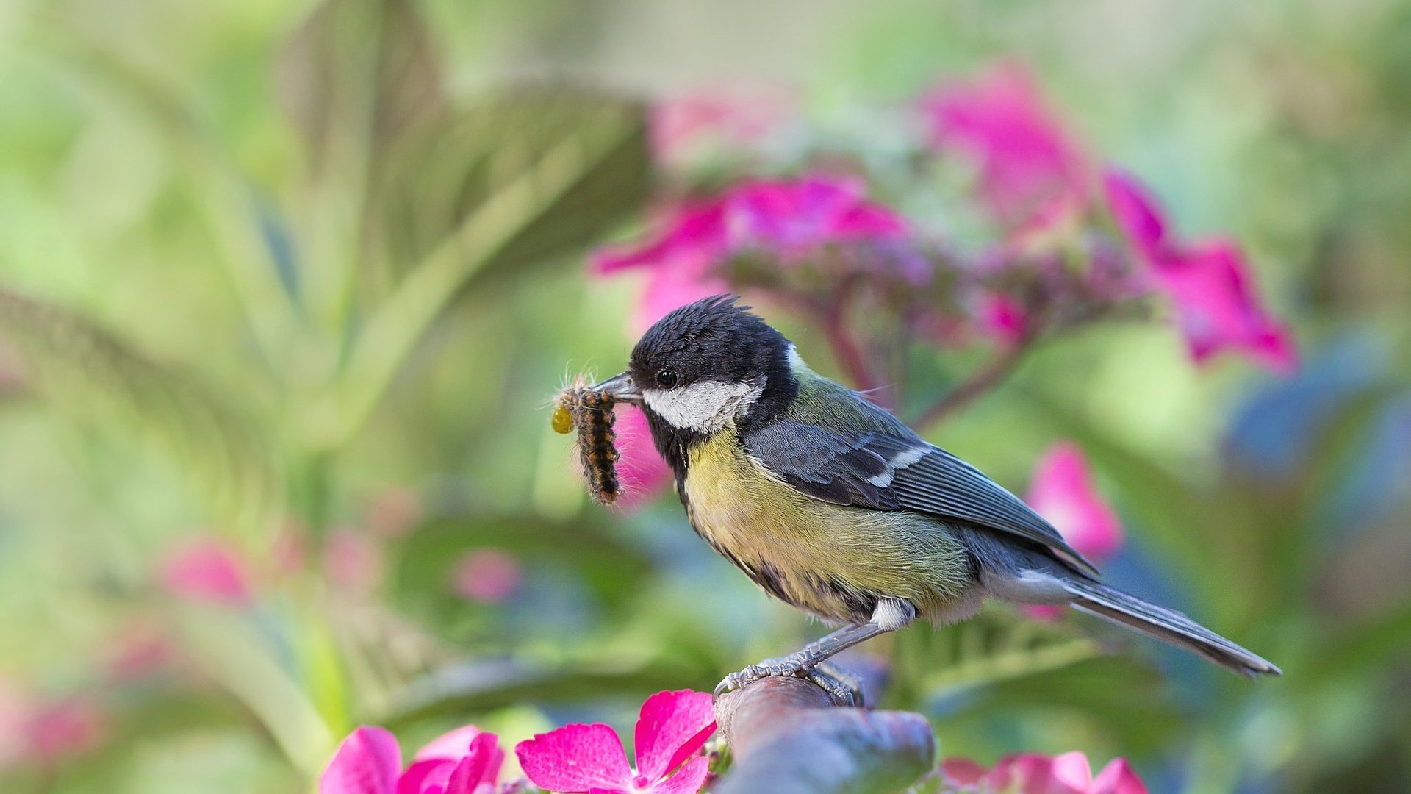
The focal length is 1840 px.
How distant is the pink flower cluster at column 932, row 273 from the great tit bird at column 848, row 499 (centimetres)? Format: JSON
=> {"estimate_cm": 6.3}
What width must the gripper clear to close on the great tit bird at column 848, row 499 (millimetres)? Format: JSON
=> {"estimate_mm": 58}
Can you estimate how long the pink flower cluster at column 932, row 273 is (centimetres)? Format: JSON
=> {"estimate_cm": 13.3}
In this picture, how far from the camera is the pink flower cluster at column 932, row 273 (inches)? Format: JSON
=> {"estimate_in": 14.6}
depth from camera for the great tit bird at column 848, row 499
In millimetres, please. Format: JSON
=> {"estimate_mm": 330}
